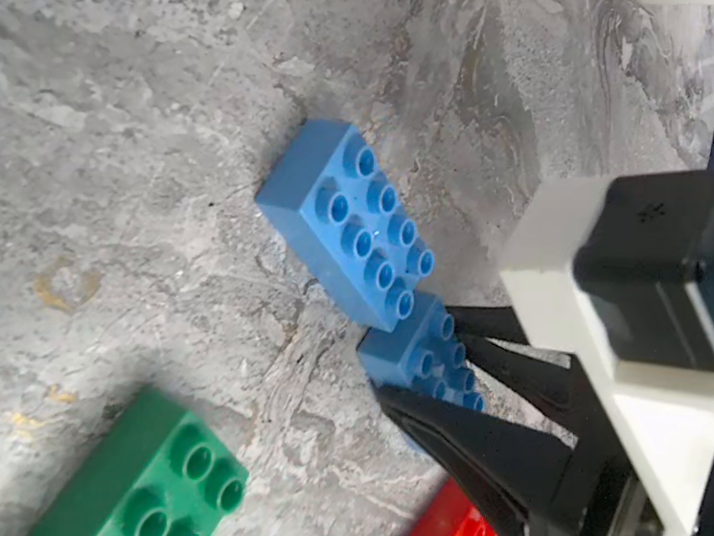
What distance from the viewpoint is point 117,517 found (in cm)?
14.9

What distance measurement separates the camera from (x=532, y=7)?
295 millimetres

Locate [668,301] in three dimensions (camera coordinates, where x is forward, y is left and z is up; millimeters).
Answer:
(138, -68, -6)

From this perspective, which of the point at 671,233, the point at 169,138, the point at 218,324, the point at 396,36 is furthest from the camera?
the point at 396,36

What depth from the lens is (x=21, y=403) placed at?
0.147 m

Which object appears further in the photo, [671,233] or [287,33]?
[287,33]

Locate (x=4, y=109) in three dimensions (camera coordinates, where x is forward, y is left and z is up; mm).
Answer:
(132, 72, 31)

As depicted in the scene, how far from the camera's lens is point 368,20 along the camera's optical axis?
20.9cm

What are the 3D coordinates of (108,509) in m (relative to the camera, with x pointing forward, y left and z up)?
(0.149, 0.055, -0.050)

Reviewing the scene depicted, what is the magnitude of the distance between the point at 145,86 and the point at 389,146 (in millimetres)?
99

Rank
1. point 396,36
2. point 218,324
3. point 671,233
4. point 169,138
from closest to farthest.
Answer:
point 671,233 → point 169,138 → point 218,324 → point 396,36

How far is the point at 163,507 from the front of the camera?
0.499ft

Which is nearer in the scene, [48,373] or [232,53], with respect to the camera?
[48,373]

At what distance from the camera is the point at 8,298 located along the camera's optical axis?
140mm

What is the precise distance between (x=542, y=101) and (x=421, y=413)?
0.171 metres

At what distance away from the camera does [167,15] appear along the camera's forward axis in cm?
15.5

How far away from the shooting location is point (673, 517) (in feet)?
0.578

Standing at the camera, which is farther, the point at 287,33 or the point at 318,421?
the point at 318,421

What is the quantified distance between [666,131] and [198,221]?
0.445m

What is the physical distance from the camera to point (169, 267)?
0.169 m

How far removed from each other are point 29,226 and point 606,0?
13.31 inches

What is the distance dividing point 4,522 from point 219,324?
2.60 inches

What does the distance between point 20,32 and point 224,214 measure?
0.066 meters
